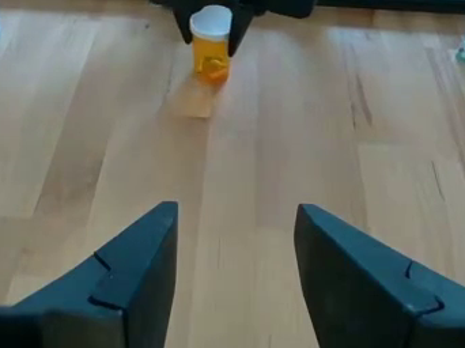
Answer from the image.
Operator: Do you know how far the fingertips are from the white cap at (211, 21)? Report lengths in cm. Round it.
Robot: Around 33 centimeters.
